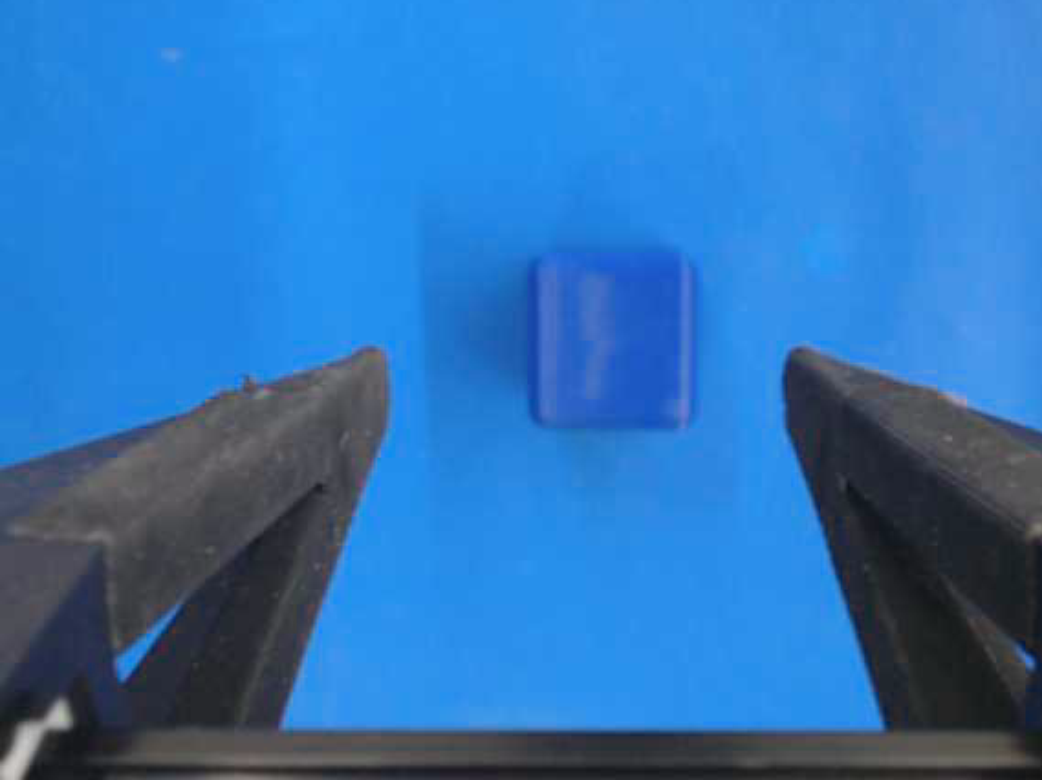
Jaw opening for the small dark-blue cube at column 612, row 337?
It's about 3.7 centimeters across.
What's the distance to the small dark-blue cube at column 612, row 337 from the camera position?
Estimated at 26.2 centimeters.
